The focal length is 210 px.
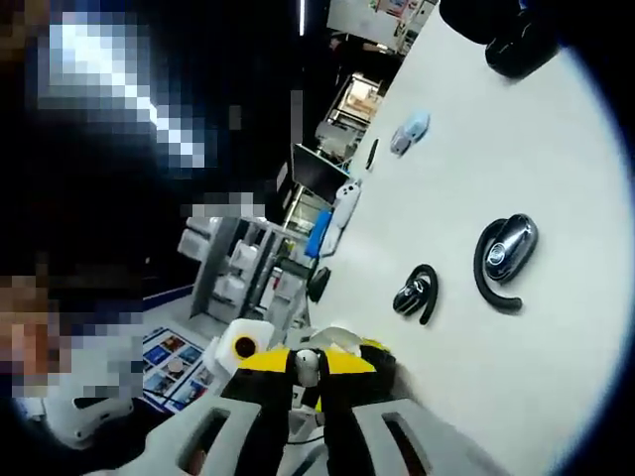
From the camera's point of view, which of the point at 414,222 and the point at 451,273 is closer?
the point at 451,273

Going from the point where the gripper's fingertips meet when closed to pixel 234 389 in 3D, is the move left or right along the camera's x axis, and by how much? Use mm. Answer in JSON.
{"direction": "left", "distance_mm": 39}

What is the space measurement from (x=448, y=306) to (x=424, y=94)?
36.9 cm

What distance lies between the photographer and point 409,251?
17.6cm

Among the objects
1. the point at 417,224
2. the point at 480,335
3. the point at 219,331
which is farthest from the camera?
the point at 219,331

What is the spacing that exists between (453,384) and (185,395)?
5.335 ft

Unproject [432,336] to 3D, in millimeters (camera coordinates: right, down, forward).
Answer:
(72, 51, 101)

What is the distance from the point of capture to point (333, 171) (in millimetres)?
639

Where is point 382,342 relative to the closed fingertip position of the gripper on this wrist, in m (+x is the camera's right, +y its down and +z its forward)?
(0.049, 0.020, 0.027)

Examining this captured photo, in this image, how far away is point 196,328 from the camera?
2051mm

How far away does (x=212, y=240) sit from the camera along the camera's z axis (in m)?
2.07

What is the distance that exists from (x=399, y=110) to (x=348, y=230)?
13.96 inches

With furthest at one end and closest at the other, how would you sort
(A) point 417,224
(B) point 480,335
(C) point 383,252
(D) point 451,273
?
(C) point 383,252 > (A) point 417,224 > (D) point 451,273 > (B) point 480,335

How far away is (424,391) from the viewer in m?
0.08

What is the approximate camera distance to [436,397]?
0.07m

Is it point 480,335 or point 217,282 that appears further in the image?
point 217,282

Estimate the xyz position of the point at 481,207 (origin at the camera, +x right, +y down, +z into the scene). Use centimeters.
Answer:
(10.5, -2.7, 9.4)

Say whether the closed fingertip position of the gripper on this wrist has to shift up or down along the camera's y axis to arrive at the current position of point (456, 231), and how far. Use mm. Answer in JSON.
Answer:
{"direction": "up", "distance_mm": 69}

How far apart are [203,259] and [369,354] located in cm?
229.9

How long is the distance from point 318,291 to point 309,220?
5803mm

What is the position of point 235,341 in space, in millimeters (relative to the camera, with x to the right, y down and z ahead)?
(-77, 94, 194)

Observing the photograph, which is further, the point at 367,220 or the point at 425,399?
the point at 367,220

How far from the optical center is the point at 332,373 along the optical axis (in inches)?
3.17

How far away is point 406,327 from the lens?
0.436 ft

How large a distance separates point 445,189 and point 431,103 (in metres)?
0.19

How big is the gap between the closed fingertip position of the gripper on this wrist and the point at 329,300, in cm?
29.5

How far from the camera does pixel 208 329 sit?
2.15 meters
